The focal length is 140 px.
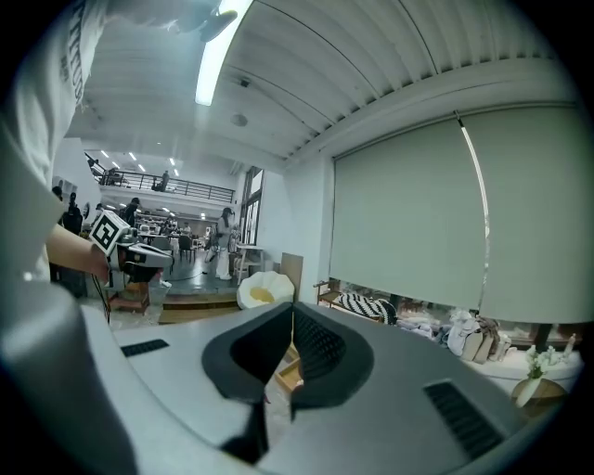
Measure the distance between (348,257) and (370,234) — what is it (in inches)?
16.46

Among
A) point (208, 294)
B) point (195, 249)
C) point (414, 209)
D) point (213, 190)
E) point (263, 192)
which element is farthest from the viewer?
point (213, 190)

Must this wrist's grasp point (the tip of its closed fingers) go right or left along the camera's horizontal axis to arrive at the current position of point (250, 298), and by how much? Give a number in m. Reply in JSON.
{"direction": "left", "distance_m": 0.658}

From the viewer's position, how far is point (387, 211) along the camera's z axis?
1.36m

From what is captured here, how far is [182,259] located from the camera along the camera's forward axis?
3800 mm

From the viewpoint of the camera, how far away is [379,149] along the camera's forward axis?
4.727 feet

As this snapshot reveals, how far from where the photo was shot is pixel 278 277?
2372 mm

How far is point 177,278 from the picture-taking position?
2254 millimetres

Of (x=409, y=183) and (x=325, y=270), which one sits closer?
(x=409, y=183)

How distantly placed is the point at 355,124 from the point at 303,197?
131.9 cm

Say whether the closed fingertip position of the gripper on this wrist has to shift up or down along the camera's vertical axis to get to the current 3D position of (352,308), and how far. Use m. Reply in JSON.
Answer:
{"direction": "down", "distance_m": 0.565}

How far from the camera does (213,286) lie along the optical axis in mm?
2322

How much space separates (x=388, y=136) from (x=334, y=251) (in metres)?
1.67

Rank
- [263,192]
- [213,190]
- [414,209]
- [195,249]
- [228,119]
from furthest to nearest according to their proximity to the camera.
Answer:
1. [213,190]
2. [195,249]
3. [263,192]
4. [228,119]
5. [414,209]

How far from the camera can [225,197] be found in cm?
593.4

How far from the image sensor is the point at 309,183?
221.1cm

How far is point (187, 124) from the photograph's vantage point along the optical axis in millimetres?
1553

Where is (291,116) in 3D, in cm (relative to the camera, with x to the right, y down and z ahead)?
(-3.9, -162.9, 160.5)

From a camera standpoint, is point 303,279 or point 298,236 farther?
point 298,236

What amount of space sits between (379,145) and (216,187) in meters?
6.32

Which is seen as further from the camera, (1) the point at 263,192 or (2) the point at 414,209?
(1) the point at 263,192

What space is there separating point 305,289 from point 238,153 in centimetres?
261.0

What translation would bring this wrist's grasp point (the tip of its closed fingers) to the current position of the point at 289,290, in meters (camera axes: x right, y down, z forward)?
(-0.080, 0.827, 1.994)

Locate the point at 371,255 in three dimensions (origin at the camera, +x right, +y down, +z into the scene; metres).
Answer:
(0.877, 0.241, 1.478)

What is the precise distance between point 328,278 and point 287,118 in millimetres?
2376

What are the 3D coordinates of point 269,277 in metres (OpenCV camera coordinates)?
(-0.441, 0.764, 2.391)

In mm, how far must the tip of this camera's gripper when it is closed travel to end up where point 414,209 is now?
1591
